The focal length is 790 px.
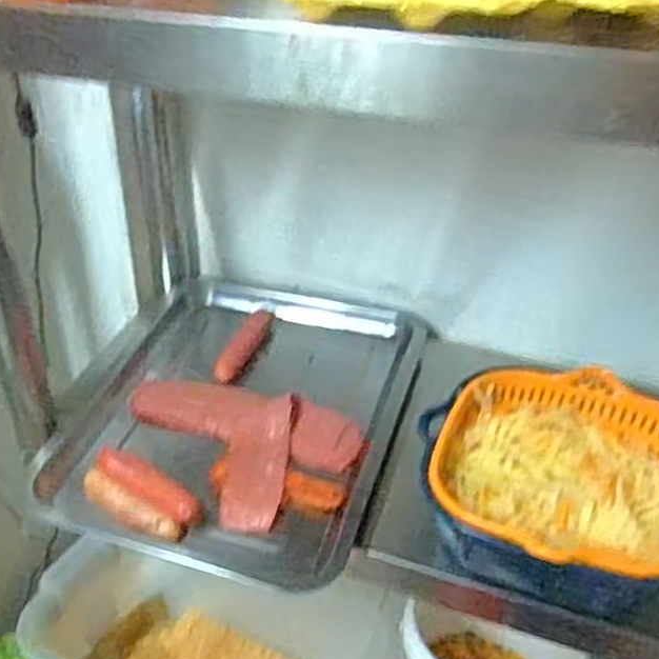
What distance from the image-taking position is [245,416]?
26.48 inches

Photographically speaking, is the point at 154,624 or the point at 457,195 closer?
the point at 457,195

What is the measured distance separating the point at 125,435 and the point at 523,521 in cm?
33.7

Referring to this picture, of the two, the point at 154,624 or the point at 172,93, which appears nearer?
the point at 172,93

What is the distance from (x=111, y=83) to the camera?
2.327ft

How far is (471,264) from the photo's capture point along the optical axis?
76.0 cm

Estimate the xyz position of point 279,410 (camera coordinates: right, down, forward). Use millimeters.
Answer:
(-44, 70, 666)

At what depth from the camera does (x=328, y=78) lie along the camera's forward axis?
0.726 metres

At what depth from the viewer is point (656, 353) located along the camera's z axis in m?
0.761

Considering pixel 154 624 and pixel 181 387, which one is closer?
pixel 181 387

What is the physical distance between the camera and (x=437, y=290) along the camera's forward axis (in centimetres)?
76.4

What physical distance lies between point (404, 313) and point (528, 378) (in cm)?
17.3

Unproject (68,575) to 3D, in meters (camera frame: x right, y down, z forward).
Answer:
(-0.264, 0.248, 0.750)

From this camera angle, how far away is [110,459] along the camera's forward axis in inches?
23.33

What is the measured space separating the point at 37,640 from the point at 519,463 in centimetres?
49.3

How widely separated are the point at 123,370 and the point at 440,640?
0.455 meters

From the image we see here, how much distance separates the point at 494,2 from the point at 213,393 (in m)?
0.426

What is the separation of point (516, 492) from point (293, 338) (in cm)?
30.7

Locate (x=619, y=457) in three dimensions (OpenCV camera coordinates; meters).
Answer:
(0.207, 0.095, 0.590)

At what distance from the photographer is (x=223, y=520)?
22.88 inches

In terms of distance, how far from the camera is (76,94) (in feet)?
2.333
